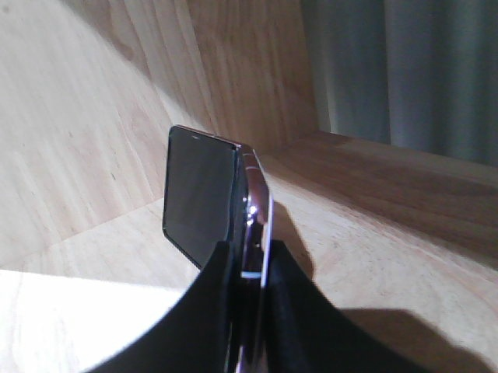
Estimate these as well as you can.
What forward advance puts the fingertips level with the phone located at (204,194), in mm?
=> ~86 mm
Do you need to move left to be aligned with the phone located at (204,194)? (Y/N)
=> Y
